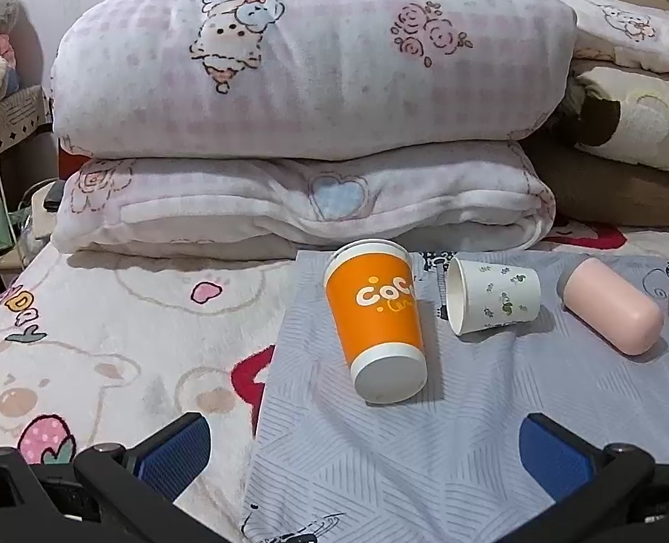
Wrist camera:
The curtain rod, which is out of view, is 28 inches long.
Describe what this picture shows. An orange cup, a small white printed cup and a smooth pink object lie on a grey cloth spread over a cartoon-patterned cover, with folded blankets behind and gripper fingers in front.
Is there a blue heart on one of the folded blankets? Yes, there is
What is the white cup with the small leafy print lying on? A grey patterned cloth
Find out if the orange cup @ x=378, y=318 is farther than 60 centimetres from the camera No.
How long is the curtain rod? The curtain rod is 28 inches long.
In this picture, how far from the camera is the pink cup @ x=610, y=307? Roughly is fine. Approximately 41 centimetres.
